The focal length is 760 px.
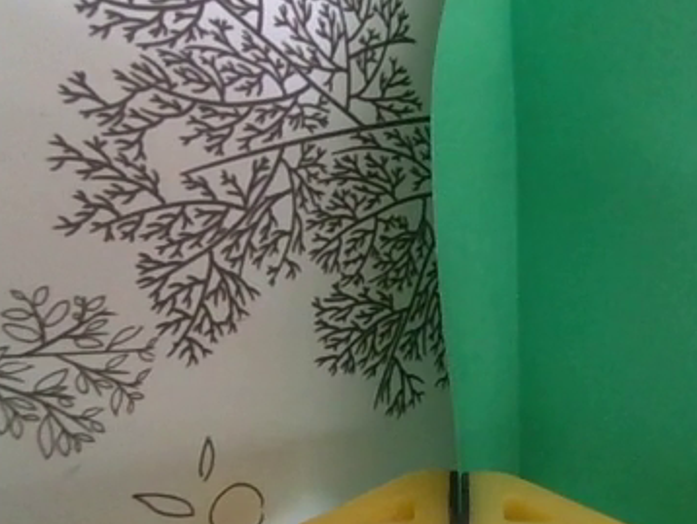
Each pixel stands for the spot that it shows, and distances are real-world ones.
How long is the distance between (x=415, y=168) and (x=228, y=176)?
0.029 meters

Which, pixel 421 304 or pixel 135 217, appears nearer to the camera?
pixel 135 217

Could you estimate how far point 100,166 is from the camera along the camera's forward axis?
0.088m

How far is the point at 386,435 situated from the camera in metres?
0.111

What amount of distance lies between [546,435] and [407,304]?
0.095ft

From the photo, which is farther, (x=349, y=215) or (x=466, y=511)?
(x=349, y=215)

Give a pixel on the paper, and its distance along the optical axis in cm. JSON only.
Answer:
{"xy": [690, 211], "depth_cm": 9.7}

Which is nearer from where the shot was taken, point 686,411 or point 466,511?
point 466,511

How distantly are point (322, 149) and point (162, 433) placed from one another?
0.041m

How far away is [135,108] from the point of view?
0.090 meters

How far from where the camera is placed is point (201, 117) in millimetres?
94

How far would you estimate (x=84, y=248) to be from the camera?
0.289 ft

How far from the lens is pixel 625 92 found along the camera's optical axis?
100 millimetres

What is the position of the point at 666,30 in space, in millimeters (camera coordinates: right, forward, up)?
(42, 95, 31)

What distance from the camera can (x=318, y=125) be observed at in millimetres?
103

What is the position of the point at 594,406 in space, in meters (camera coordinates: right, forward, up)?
(0.036, 0.109, -0.021)

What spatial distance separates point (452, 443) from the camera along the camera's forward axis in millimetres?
118

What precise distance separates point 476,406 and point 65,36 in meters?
0.068
